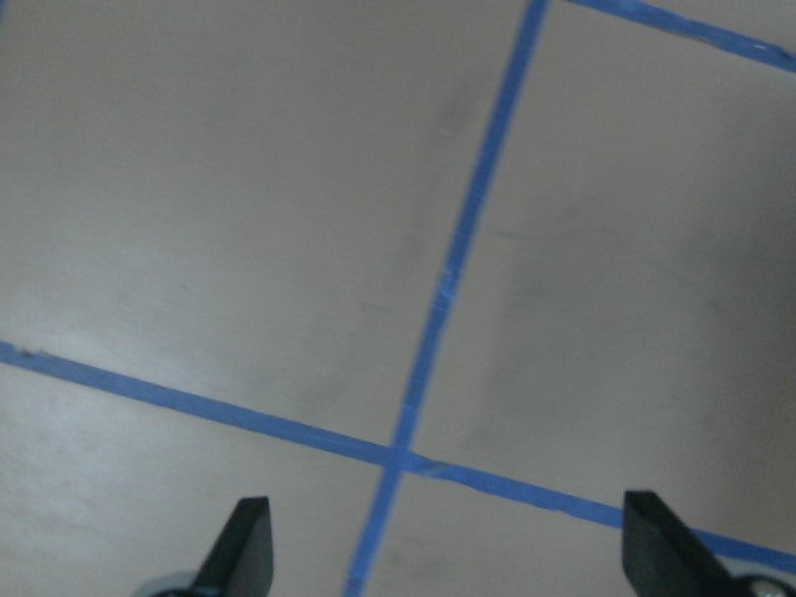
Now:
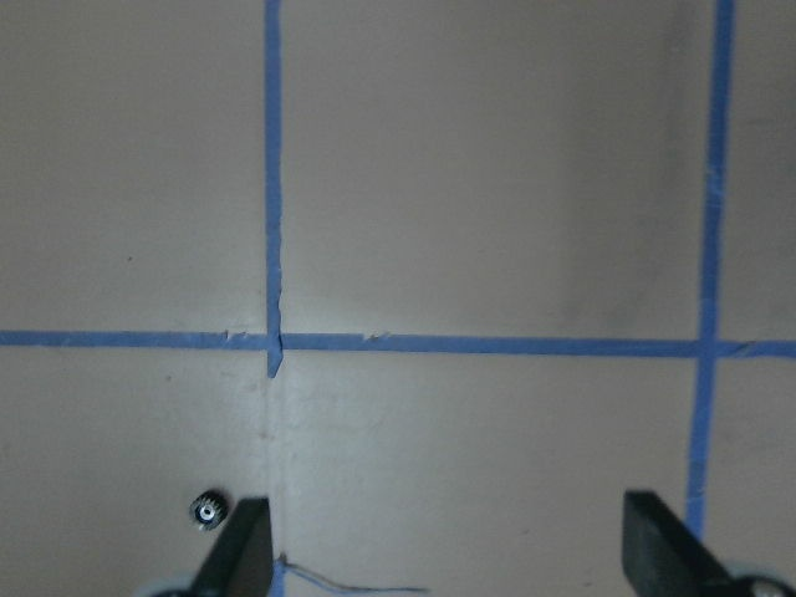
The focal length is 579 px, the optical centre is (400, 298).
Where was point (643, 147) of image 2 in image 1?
[384, 224]
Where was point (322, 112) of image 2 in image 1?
[34, 67]
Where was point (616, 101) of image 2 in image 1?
[369, 165]
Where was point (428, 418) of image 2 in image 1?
[67, 463]
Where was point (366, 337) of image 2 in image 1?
[16, 349]
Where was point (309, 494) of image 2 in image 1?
out of view
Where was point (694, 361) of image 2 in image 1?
[379, 469]
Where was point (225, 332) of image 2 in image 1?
out of view
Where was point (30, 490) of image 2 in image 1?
out of view
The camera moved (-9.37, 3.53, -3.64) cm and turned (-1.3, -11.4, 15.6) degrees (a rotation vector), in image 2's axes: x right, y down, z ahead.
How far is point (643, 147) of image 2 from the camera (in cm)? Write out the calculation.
In image 1: (384, 224)
Lens distortion: small
Without the rotation = (384, 224) rotated by (1.3, 11.4, -15.6) degrees = (477, 201)
Disparity in x = 477 - 643 = -166 px
Pixels from centre = 477 - 400 = 77 px
Depth = (focal length * move right - pixels from centre * move ahead) / disparity = (579 * (-9.37) - 77 * (-3.64)) / (-166) = (-5425.23 - (-280.28)) / (-166) = -5144.95 / (-166) = 31.0 cm
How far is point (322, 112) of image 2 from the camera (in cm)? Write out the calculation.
In image 1: (34, 67)
Lens distortion: small
Without the rotation = (34, 67) rotated by (1.3, 11.4, -15.6) degrees = (132, 159)
Disparity in x = 132 - 322 = -190 px
Pixels from centre = 132 - 400 = -268 px
Depth = (focal length * move right - pixels from centre * move ahead) / disparity = (579 * (-9.37) - (-268) * (-3.64)) / (-190) = (-5425.23 - 975.52) / (-190) = -6400.75 / (-190) = 33.7 cm
